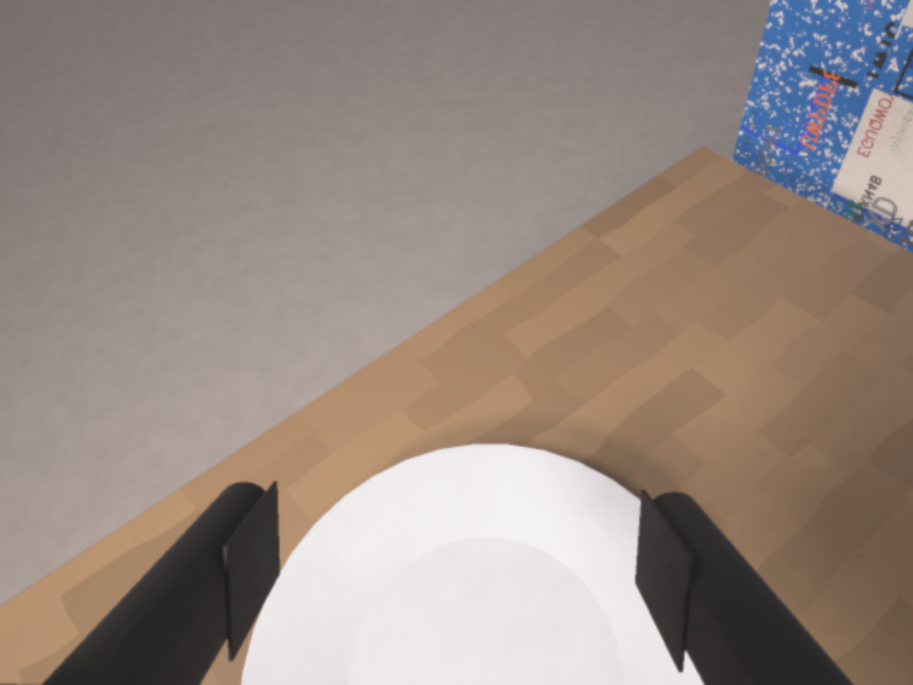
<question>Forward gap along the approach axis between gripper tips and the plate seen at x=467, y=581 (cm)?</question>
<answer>22.6 cm.</answer>
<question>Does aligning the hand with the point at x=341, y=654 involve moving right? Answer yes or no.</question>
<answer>No.</answer>
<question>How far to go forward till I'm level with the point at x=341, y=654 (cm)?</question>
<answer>20.3 cm.</answer>
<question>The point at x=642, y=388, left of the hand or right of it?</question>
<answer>Right.</answer>
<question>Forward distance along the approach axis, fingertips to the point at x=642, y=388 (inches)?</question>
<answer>12.3 in.</answer>
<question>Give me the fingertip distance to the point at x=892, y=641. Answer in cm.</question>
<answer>32.6 cm.</answer>
